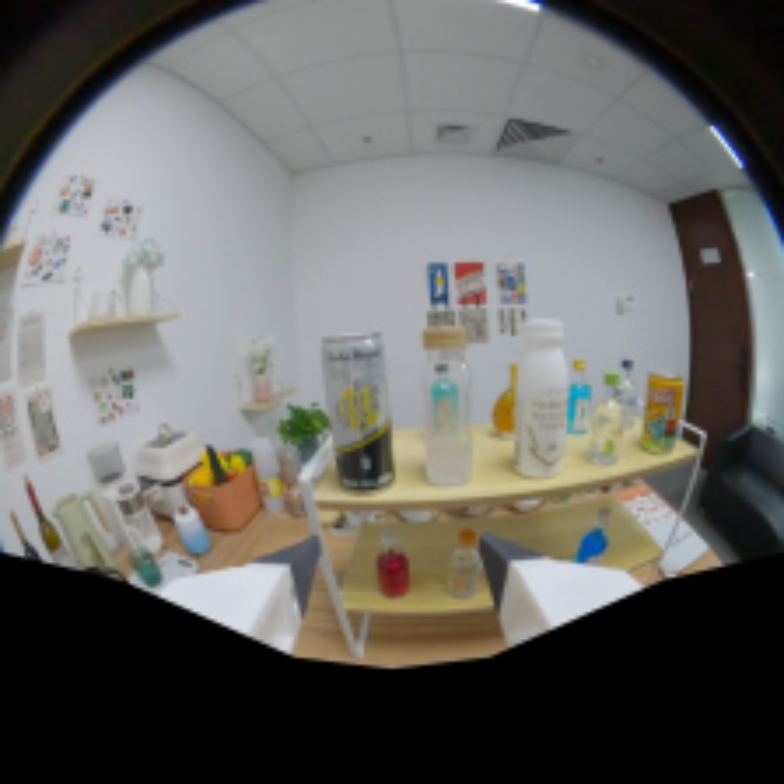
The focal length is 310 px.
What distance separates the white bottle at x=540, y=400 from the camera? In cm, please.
about 24.7 centimeters
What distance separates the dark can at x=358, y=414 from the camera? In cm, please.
about 25.5 centimeters
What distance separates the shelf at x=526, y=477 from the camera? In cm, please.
about 27.2 centimeters
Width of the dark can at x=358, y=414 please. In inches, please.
about 1.9 inches
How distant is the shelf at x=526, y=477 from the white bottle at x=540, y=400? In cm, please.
about 8.0 centimeters
